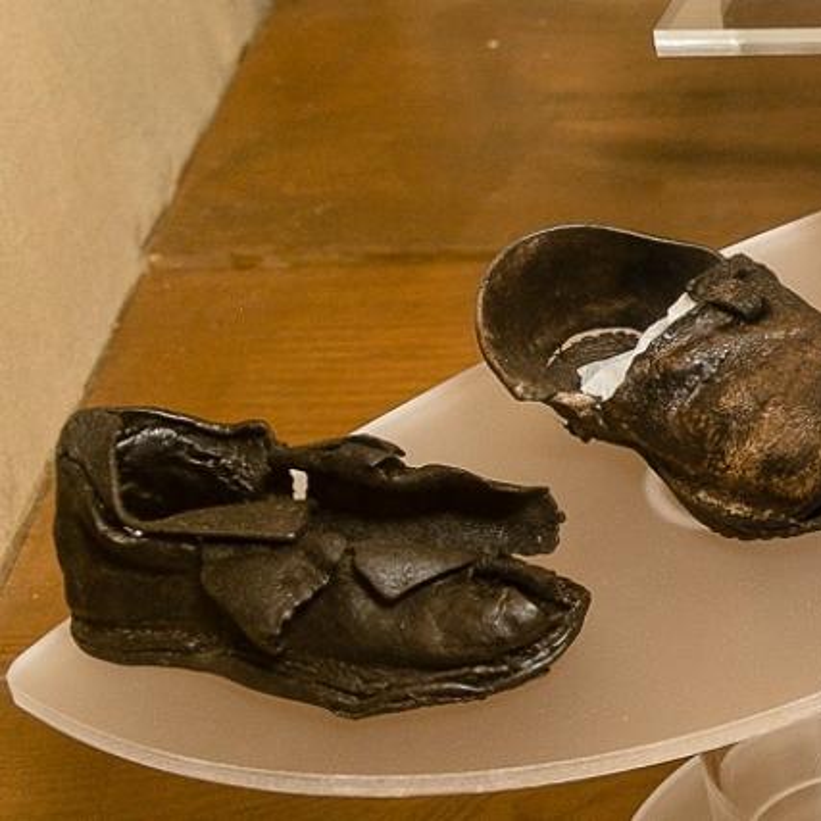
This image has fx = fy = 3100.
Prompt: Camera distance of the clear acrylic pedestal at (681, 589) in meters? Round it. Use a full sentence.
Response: Looking through the camera, the clear acrylic pedestal at (681, 589) is about 1.3 meters away.

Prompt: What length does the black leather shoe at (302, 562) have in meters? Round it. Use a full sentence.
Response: Lengthwise, the black leather shoe at (302, 562) comes in at around 0.2 meters.

